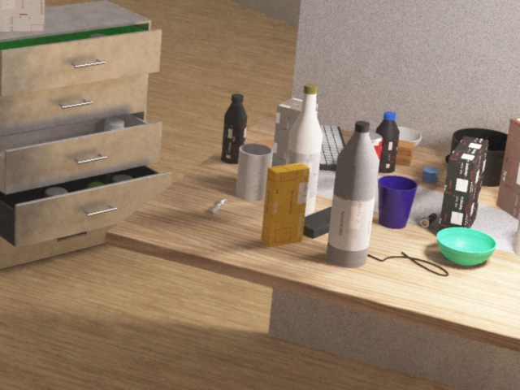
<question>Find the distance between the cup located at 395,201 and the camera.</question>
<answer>about 3.04 m</answer>
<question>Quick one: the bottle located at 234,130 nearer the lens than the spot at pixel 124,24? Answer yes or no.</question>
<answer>yes</answer>
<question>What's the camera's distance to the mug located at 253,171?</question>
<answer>about 3.13 m</answer>
